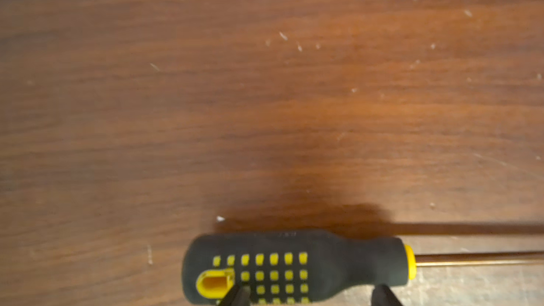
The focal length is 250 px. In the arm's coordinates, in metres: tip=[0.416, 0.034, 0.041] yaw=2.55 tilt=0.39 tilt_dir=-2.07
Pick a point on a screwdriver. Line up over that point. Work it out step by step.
Screwdriver: at (290, 267)
Where the gripper would land: (307, 288)
Offset right in the picture ≈ -0.006 m
Offset up in the picture ≈ 0.009 m
Picture right, in the arm's axes = (cos(yaw), sin(yaw)) = (cos(2.55), sin(2.55)) = (-0.830, 0.558)
Picture up, in the arm's axes = (-sin(yaw), cos(yaw)) = (-0.558, -0.830)
Move = offset right * picture right + offset up * picture up = -0.006 * (-0.830, 0.558) + 0.009 * (-0.558, -0.830) = (0.000, -0.011) m
Target = tip + move = (0.416, 0.034) + (0.000, -0.011) = (0.416, 0.023) m
Distance to move = sqrt(0.000^2 + (-0.011)^2) = 0.011 m
Already lined up (within 0.02 m)? 0.011 < 0.02, so yes
